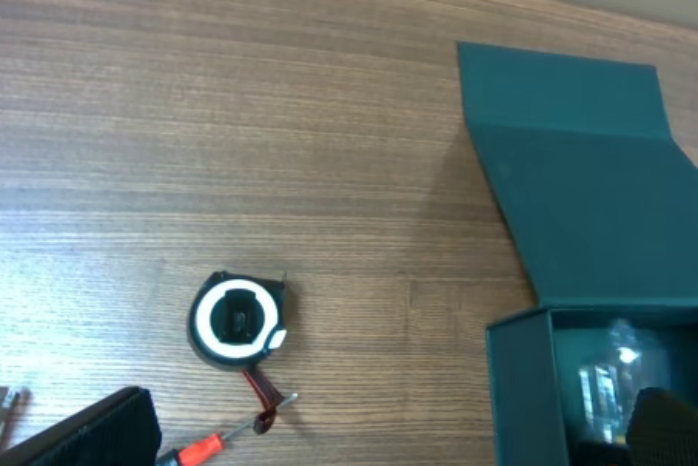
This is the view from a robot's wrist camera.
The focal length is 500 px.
<question>How much farther forward along the approach axis is the red-handled screwdriver than the fingertips, in centimetres? Reply in plain English.</question>
<answer>Looking down the gripper's axis, the fingertips are behind the red-handled screwdriver by 12.1cm.</answer>
<question>What up/down adjustment of the end effector, in its own frame, centers it on the red-handled screwdriver, in centimetres? Reply in plain English.</question>
<answer>The end-effector-frame vertical offset from the gripper line to the red-handled screwdriver comes out to 16.2cm down.</answer>
<question>Tell me which way, left or right, the TCP should go for the red-handled screwdriver. Reply in plain English.</question>
<answer>The red-handled screwdriver is positioned to the gripper's left.</answer>
